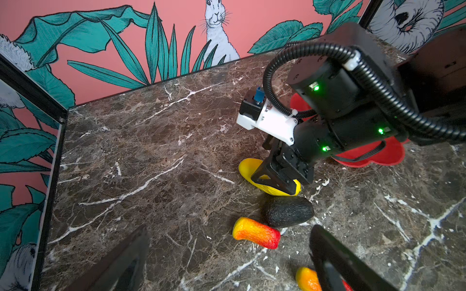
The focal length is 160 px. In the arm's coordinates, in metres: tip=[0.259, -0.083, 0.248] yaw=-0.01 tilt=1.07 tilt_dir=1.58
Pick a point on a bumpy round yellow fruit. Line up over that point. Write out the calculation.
Bumpy round yellow fruit: pixel (306, 276)
Spot straight below the gripper: (233, 253)
Error right in the image ≈ 0.111 m
Error up in the image ≈ -0.029 m
Image right, in the arm's axes = (cos(yaw), sin(yaw)) = (cos(-0.01), sin(-0.01)) = (1.000, -0.010)
Image up, in the arm's axes = (-sin(yaw), cos(yaw)) = (0.010, 1.000)
Move = error right × image right + error up × image up = 0.111 × (1.000, -0.010) + (-0.029) × (0.010, 1.000) = (0.111, -0.030) m
New position = tip + move = (0.259, -0.083) + (0.111, -0.030) = (0.370, -0.113) m
Length of the move = √(0.111² + (-0.030)²) = 0.115 m
Lined up already (within 0.02 m)? 0.115 ≥ 0.02, so no
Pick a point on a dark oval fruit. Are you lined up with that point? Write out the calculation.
Dark oval fruit: pixel (285, 211)
Spot straight below the gripper: (233, 253)
Error right in the image ≈ 0.093 m
Error up in the image ≈ 0.057 m
Image right, in the arm's axes = (cos(yaw), sin(yaw)) = (cos(-0.01), sin(-0.01)) = (1.000, -0.010)
Image up, in the arm's axes = (-sin(yaw), cos(yaw)) = (0.010, 1.000)
Move = error right × image right + error up × image up = 0.093 × (1.000, -0.010) + 0.057 × (0.010, 1.000) = (0.094, 0.056) m
New position = tip + move = (0.259, -0.083) + (0.094, 0.056) = (0.353, -0.027) m
Length of the move = √(0.094² + 0.056²) = 0.109 m
Lined up (within 0.02 m)? 0.109 ≥ 0.02, so no
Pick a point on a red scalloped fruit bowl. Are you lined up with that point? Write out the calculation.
Red scalloped fruit bowl: pixel (390, 156)
Spot straight below the gripper: (233, 253)
Error right in the image ≈ 0.321 m
Error up in the image ≈ 0.149 m
Image right, in the arm's axes = (cos(yaw), sin(yaw)) = (cos(-0.01), sin(-0.01)) = (1.000, -0.010)
Image up, in the arm's axes = (-sin(yaw), cos(yaw)) = (0.010, 1.000)
Move = error right × image right + error up × image up = 0.321 × (1.000, -0.010) + 0.149 × (0.010, 1.000) = (0.322, 0.146) m
New position = tip + move = (0.259, -0.083) + (0.322, 0.146) = (0.581, 0.063) m
Length of the move = √(0.322² + 0.146²) = 0.354 m
Lined up (within 0.02 m)? 0.354 ≥ 0.02, so no
